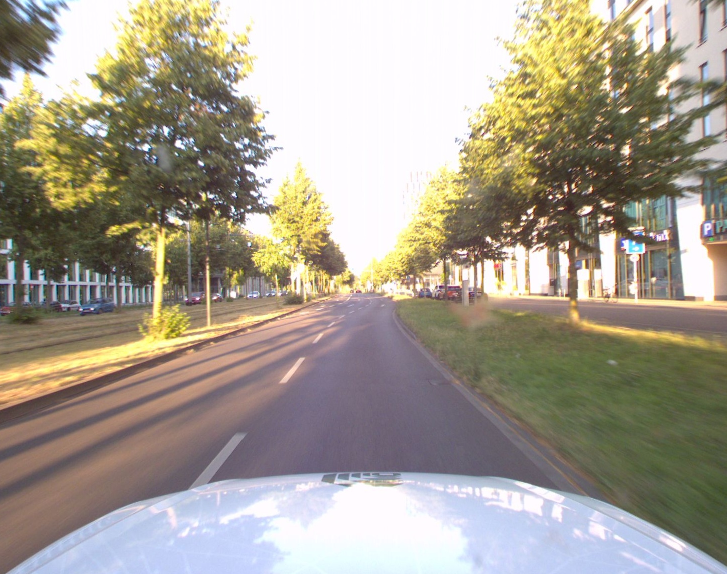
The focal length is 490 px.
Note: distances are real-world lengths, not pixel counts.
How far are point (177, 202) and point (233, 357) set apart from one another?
15.1 ft

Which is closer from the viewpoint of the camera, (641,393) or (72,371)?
(641,393)

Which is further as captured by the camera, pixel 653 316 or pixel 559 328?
pixel 653 316

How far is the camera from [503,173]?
12.9 meters

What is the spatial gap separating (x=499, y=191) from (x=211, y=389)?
916cm

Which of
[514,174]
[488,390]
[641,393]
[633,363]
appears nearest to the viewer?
[641,393]

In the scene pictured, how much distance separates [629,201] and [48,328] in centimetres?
2352

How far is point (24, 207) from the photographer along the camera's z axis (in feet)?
75.6

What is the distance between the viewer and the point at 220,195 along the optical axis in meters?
13.9

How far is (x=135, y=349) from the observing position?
11677mm

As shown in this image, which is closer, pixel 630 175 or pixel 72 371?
pixel 72 371

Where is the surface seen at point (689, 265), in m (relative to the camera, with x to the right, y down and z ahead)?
(18.79, -1.26, 28.46)

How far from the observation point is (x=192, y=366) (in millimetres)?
9908

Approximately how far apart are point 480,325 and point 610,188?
558cm

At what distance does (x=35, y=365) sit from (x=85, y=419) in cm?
451

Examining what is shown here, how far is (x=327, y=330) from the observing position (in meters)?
18.2

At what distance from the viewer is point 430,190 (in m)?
32.2

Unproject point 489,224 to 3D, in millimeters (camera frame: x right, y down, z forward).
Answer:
(3897, -1910, 15211)

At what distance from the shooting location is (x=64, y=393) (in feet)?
23.0

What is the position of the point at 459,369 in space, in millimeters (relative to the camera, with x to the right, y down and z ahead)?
(1715, 1475, 8773)

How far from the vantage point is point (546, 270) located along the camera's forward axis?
163 ft

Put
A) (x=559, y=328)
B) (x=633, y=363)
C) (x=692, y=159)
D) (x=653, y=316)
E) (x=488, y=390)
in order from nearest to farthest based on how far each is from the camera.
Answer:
(x=488, y=390), (x=633, y=363), (x=692, y=159), (x=559, y=328), (x=653, y=316)

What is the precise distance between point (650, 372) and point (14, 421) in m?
8.19
